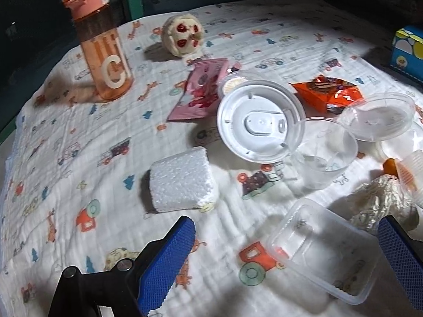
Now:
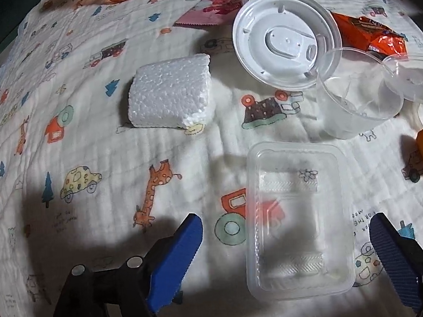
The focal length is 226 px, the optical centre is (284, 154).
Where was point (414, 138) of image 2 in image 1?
[381, 170]
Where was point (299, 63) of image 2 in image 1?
[274, 137]
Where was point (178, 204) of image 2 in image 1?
[208, 264]
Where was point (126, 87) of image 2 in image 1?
[143, 181]
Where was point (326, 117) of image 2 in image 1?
[304, 176]
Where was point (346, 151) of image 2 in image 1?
[325, 198]
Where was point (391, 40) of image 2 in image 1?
[346, 91]
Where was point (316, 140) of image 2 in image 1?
[300, 195]
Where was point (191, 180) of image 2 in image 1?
[214, 245]
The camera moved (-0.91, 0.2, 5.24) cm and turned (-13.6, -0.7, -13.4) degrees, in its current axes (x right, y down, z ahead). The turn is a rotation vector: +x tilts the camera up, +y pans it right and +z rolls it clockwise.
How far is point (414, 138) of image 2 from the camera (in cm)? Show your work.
Match in image 1: (381, 170)
Lens distortion: too large to triangulate
Depth by eye: about 19.0 cm
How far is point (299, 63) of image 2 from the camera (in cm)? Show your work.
Match in image 1: (274, 137)
Lens distortion: too large to triangulate
Depth by eye: about 18.8 cm
